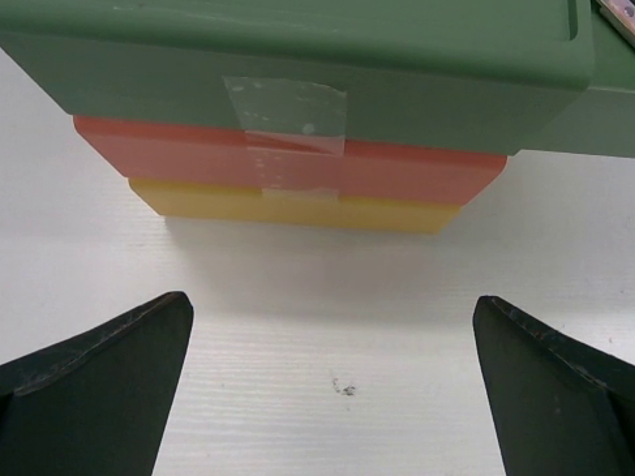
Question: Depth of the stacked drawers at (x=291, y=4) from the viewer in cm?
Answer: 16.3 centimetres.

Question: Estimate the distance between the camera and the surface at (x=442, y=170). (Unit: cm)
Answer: 23.8 centimetres.

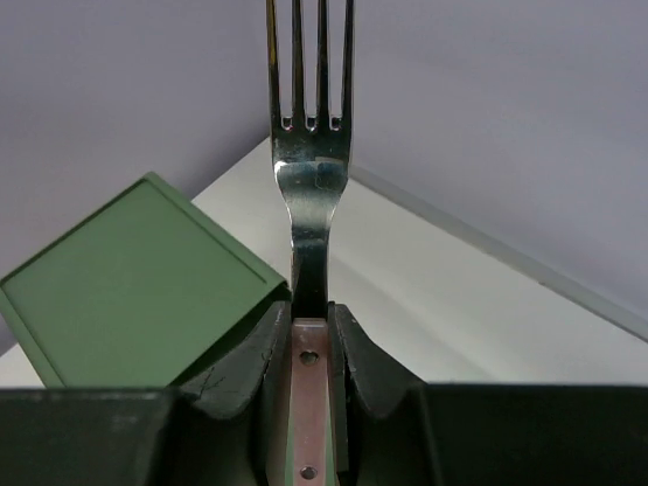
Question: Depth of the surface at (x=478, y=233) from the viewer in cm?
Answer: 63.9 centimetres.

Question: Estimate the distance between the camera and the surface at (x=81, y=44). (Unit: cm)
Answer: 53.2 centimetres.

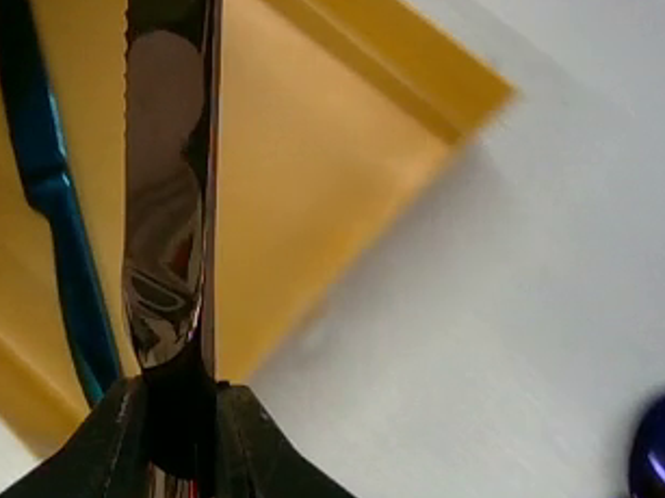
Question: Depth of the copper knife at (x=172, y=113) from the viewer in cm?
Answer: 12.8 centimetres.

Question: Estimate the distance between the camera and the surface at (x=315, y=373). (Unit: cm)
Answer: 32.4 centimetres.

